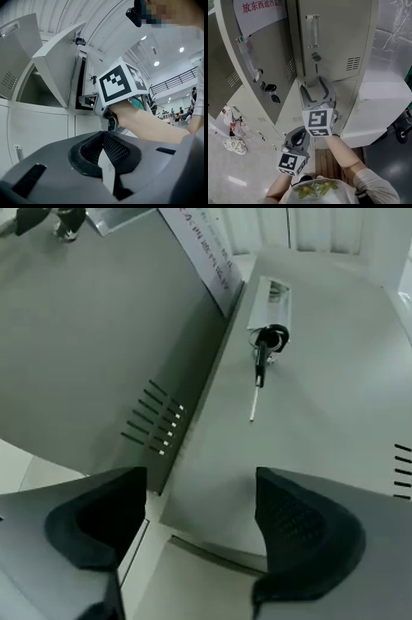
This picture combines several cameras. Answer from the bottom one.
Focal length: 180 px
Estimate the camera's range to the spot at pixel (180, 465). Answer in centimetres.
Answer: 20.5
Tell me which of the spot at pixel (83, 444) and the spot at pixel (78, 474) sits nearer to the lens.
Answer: spot at pixel (83, 444)
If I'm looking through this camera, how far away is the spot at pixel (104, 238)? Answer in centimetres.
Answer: 9.2
